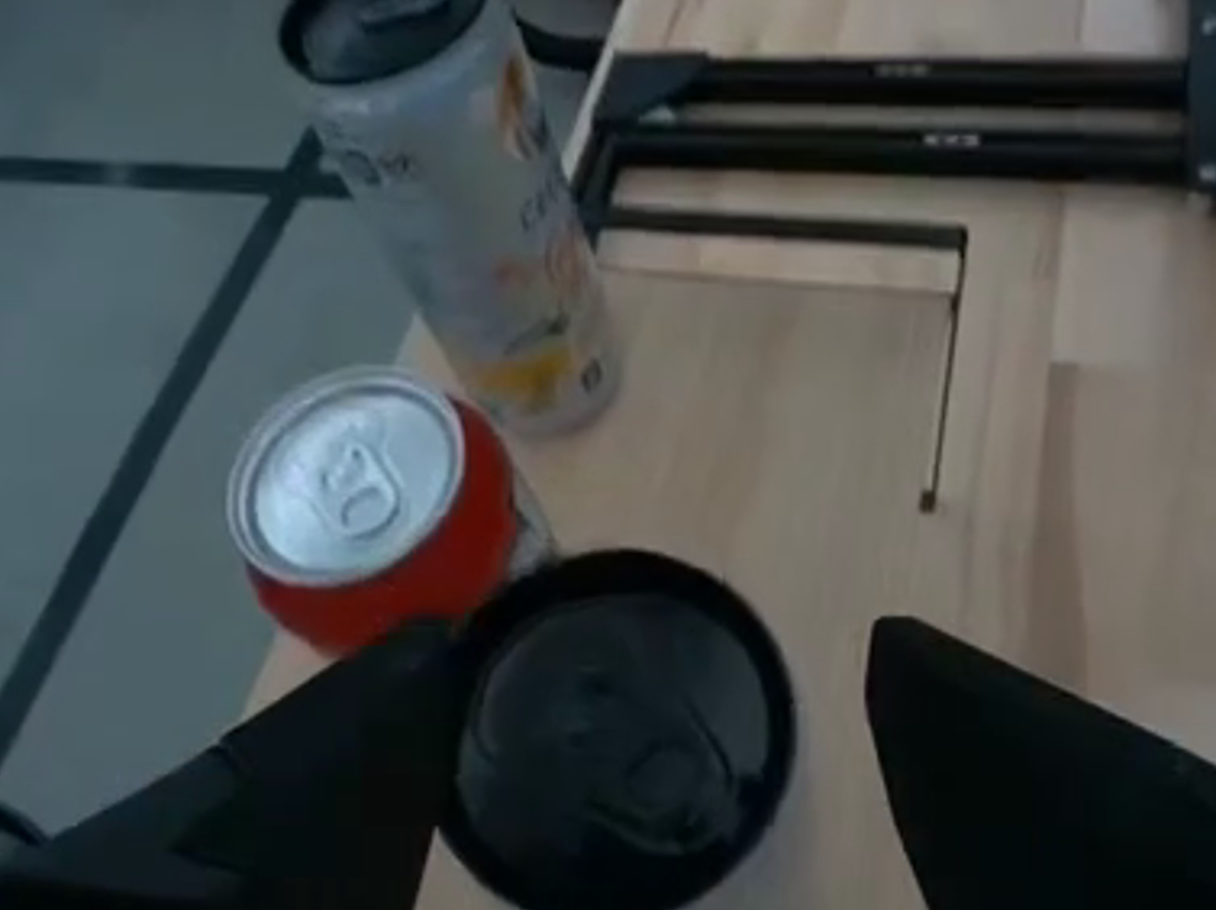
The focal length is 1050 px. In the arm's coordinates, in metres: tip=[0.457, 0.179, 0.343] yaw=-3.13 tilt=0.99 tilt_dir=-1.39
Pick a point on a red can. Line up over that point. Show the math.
Red can: at (385, 514)
Going straight down, the gripper lands at: (724, 791)
Gap right in the image ≈ -0.068 m
Gap up in the image ≈ 0.073 m
Image right, in the arm's axes = (cos(yaw), sin(yaw)) = (cos(-3.13), sin(-3.13)) = (-1.000, -0.012)
Image up, in the arm's axes = (-sin(yaw), cos(yaw)) = (0.012, -1.000)
Move = gap right · image right + gap up · image up = -0.068 · (-1.000, -0.012) + 0.073 · (0.012, -1.000) = (0.069, -0.072) m
New position = tip + move = (0.457, 0.179) + (0.069, -0.072) = (0.526, 0.107) m
Distance to move = √(0.069² + (-0.072)²) = 0.100 m
Already lined up (within 0.02 m)? 0.100 ≥ 0.02, so no
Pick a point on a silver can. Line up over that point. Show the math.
Silver can: at (398, 27)
Going straight down, the gripper lands at: (724, 791)
Gap right in the image ≈ -0.059 m
Gap up in the image ≈ 0.183 m
Image right, in the arm's axes = (cos(yaw), sin(yaw)) = (cos(-3.13), sin(-3.13)) = (-1.000, -0.012)
Image up, in the arm's axes = (-sin(yaw), cos(yaw)) = (0.012, -1.000)
Move = gap right · image right + gap up · image up = -0.059 · (-1.000, -0.012) + 0.183 · (0.012, -1.000) = (0.061, -0.182) m
New position = tip + move = (0.457, 0.179) + (0.061, -0.182) = (0.518, -0.003) m
Distance to move = √(0.061² + (-0.182)²) = 0.192 m
Already lined up (within 0.02 m)? 0.192 ≥ 0.02, so no
